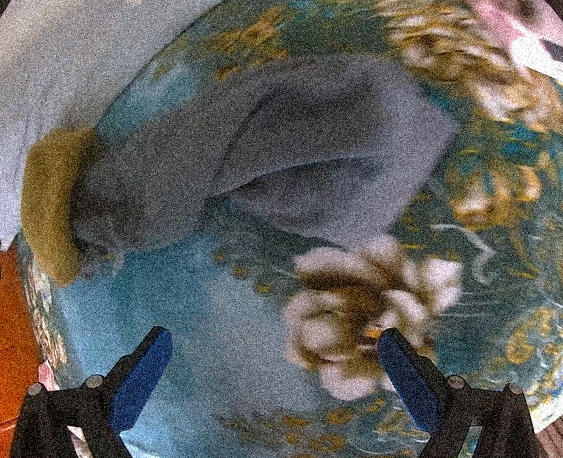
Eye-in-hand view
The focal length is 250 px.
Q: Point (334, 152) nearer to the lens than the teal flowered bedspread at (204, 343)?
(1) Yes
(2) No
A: 1
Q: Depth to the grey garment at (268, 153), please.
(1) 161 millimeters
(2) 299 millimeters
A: 1
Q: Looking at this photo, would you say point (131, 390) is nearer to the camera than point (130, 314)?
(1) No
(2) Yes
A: 2
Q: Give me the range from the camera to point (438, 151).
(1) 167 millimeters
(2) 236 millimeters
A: 1
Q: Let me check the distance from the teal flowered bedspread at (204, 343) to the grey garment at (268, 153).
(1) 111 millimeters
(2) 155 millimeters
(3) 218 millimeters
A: 3
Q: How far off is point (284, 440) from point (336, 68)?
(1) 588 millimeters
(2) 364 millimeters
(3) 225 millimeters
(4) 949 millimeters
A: 2
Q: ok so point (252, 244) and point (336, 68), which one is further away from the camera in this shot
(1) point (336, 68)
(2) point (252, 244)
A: 2
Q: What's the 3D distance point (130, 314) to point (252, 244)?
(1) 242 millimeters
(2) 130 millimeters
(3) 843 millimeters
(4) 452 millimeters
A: 1
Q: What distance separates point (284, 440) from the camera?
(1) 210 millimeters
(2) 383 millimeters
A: 1
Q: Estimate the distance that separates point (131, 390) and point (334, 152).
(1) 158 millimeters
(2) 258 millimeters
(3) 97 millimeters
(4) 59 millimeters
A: 1
